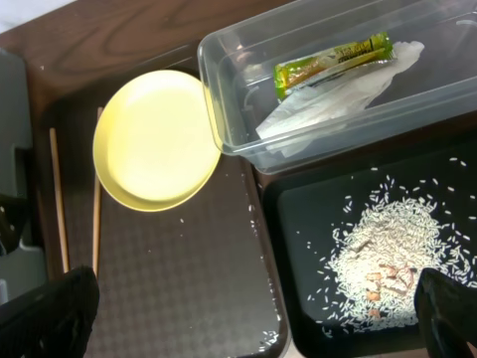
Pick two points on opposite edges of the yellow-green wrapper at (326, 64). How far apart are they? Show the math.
Real span ~ 13.2 cm
Edge pixels: (275, 83), (389, 41)
Span in the image = sqrt((389 - 275)**2 + (83 - 41)**2) = 121 px
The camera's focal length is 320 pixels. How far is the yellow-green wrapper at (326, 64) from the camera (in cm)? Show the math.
Depth = focal length * real span / span in the image = 320 * 13.2 / 121 = 34.9 cm
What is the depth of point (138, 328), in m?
0.397
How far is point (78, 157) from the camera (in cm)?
46.0
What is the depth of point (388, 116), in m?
0.266
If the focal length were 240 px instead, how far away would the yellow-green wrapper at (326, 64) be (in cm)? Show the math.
Depth = focal length * real span / span in the image = 240 * 13.2 / 121 = 26.2 cm
